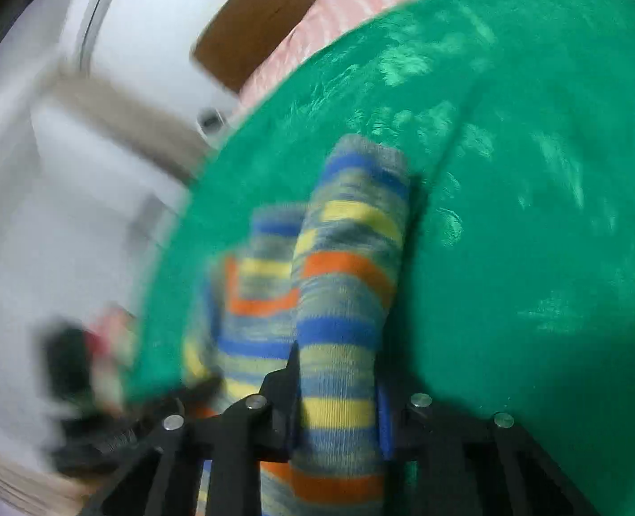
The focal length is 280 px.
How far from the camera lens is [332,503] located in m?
0.06

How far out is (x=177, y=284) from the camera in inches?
15.56

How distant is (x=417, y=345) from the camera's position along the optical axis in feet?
0.34

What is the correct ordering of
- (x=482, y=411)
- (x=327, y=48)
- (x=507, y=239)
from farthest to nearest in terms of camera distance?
(x=327, y=48) > (x=507, y=239) > (x=482, y=411)

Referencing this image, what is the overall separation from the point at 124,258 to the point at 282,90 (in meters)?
2.11

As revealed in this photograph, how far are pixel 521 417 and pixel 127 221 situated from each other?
8.598 feet

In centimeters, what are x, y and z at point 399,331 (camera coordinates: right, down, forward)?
(3.5, 3.1, 11.3)

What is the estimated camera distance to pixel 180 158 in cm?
200.6

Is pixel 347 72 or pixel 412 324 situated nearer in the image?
pixel 412 324

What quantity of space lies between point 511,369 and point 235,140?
0.80 metres

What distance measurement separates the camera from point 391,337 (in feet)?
0.37

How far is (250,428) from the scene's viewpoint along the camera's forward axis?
0.214 feet

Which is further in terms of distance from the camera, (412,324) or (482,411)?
(412,324)

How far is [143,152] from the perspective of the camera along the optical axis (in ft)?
6.19

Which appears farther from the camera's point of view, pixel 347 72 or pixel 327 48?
pixel 327 48

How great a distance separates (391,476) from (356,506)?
0.02 m

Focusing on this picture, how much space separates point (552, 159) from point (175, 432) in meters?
0.18

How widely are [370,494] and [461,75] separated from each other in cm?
27.4

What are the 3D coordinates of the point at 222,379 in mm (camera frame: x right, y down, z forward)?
(-62, 76, 160)

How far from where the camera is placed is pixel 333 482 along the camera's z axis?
0.219 ft

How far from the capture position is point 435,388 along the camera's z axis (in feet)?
0.29

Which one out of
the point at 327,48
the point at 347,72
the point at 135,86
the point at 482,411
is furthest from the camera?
the point at 135,86

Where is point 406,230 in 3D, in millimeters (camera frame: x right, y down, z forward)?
(45, -15, 138)
